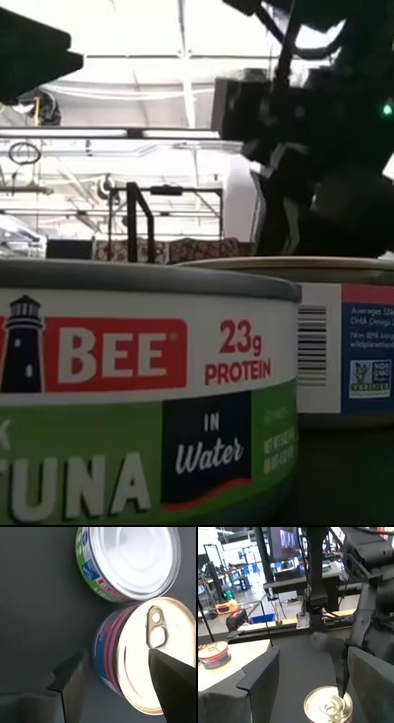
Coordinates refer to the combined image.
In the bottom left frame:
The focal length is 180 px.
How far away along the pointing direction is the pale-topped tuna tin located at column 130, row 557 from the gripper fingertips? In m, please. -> 0.037 metres
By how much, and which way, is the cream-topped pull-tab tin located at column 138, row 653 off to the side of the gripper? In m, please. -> right: 0.014 metres
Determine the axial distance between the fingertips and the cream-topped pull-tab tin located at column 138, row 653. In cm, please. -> 0.6 centimetres
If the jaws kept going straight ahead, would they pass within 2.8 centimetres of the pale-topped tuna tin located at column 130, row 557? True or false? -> false
